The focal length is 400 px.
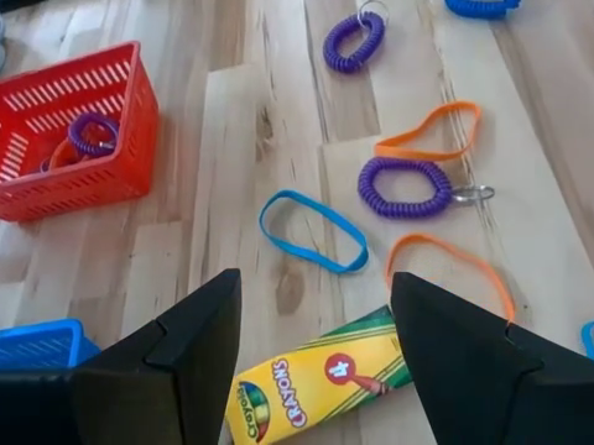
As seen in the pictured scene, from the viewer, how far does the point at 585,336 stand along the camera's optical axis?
18.9cm

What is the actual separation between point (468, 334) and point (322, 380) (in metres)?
0.137

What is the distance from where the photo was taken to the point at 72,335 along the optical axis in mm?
192

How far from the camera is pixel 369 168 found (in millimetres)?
254

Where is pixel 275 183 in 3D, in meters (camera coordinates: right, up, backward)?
(-0.015, 0.026, -0.272)

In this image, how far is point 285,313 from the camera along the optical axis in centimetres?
22.8

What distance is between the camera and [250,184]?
0.276 m

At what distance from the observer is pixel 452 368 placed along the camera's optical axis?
7.7 cm

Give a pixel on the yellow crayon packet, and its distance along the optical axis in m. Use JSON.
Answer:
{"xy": [321, 383], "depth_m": 0.194}

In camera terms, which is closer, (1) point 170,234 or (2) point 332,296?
(2) point 332,296

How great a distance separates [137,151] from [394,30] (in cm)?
21.5

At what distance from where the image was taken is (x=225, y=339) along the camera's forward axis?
0.086m

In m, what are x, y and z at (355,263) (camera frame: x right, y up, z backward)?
(0.033, -0.024, -0.230)

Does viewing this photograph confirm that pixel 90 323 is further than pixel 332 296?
Yes

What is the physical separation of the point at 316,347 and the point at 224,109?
20.3 cm

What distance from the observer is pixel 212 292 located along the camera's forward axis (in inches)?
3.54

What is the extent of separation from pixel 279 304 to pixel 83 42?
37.2 cm

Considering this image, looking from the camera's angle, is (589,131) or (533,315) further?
(589,131)
